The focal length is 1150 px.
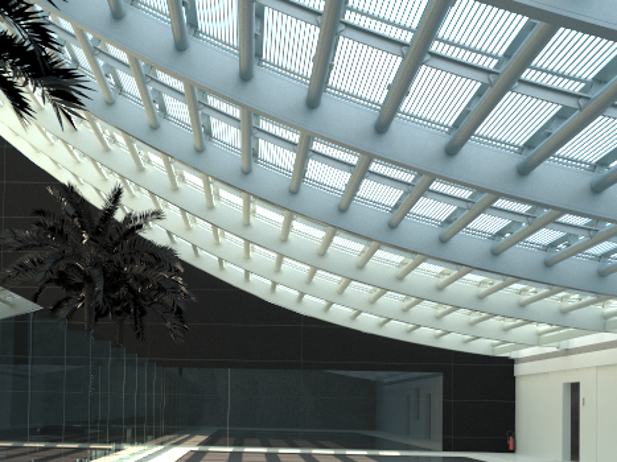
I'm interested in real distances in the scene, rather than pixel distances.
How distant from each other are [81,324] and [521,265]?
2164 centimetres

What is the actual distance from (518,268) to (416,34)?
10423 mm

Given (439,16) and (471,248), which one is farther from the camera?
(471,248)

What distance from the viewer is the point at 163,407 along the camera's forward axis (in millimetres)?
37687

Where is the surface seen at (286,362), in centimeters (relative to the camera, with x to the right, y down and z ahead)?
(-77, 454, 3973)

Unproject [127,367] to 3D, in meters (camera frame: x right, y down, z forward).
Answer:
(-4.19, 3.16, 26.34)

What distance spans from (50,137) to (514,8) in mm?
25324

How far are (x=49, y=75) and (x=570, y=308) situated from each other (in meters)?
19.2

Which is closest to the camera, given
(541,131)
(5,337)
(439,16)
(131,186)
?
(439,16)

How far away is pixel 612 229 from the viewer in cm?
1772

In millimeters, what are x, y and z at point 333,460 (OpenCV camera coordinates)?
(700, 6312, 31619)

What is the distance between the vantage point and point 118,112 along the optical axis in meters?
21.6

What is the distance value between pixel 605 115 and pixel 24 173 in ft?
100

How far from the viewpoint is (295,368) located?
130 ft

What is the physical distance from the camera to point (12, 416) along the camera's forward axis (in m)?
13.3

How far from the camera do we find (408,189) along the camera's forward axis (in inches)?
735

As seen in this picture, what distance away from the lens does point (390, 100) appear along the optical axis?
1410 cm

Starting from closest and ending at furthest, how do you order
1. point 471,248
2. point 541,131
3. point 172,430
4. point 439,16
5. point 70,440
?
point 439,16 < point 541,131 < point 70,440 < point 471,248 < point 172,430

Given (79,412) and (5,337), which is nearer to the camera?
(5,337)

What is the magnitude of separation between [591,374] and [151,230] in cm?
1575

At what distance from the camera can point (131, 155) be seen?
85.2ft

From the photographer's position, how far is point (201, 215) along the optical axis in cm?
2754

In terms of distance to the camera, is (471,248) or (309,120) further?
(471,248)
